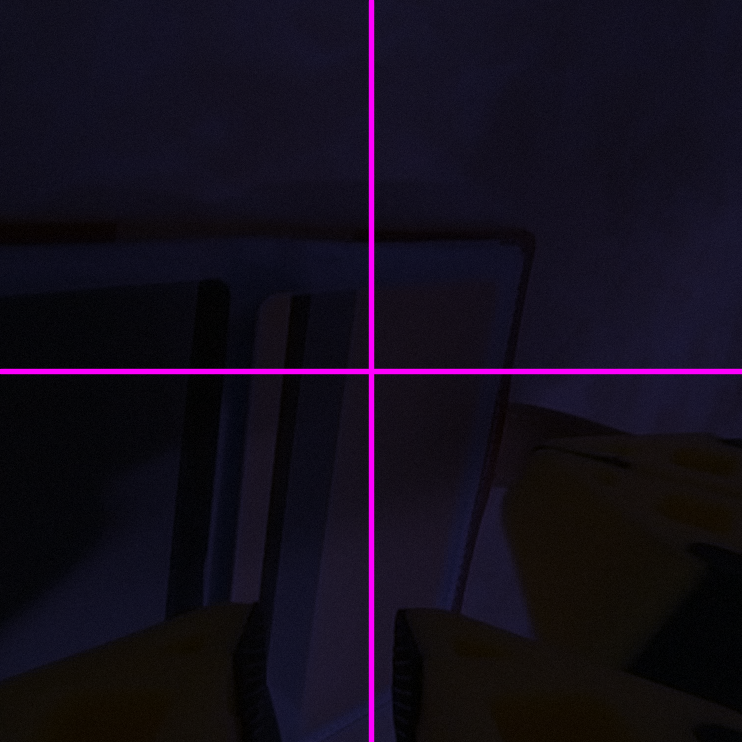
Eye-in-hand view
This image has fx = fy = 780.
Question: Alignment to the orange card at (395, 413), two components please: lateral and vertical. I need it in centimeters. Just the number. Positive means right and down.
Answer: 1.2, -0.2

